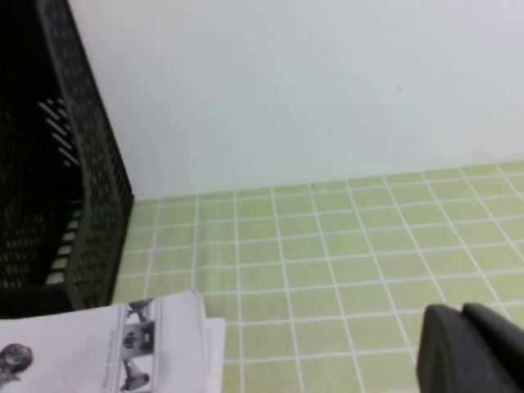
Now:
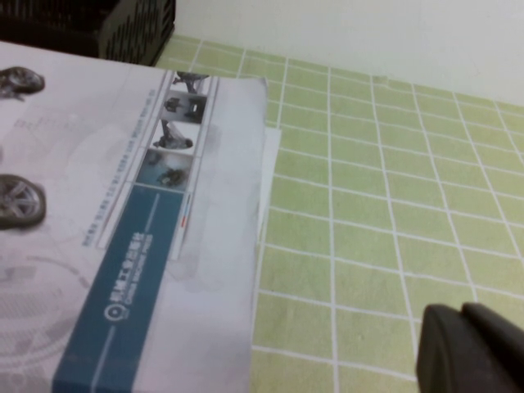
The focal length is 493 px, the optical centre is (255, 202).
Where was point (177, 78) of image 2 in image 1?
[129, 310]
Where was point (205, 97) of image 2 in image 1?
[154, 322]
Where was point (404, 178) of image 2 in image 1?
[351, 287]
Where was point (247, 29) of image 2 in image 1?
[195, 179]
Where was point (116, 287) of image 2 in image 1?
out of view
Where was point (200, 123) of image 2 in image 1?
[152, 352]
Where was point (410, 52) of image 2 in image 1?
[335, 158]
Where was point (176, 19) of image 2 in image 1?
[133, 189]
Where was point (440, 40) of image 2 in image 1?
[356, 143]
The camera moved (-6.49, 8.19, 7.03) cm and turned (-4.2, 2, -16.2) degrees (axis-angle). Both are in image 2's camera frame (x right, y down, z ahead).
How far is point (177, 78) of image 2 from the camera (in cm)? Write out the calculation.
In image 1: (129, 310)
Lens distortion: small
Without the rotation = (129, 310) rotated by (4.2, -2, 16.2) degrees = (92, 232)
Parallax in y = 232 - 78 = 154 px
Pixels from centre = 232 - 202 = 30 px
Depth = (focal length * move down - pixels from centre * move ahead) / parallax = (493 * 8.19 - 30 * 7.03) / 154 = (4037.67 - 210.9) / 154 = 3826.77 / 154 = 24.8 cm
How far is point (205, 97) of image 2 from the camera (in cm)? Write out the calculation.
In image 1: (154, 322)
Lens distortion: small
Without the rotation = (154, 322) rotated by (4.2, -2, 16.2) degrees = (113, 251)
Parallax in y = 251 - 97 = 154 px
Pixels from centre = 251 - 202 = 49 px
Depth = (focal length * move down - pixels from centre * move ahead) / parallax = (493 * 8.19 - 49 * 7.03) / 154 = (4037.67 - 344.47) / 154 = 3693.2 / 154 = 24.0 cm
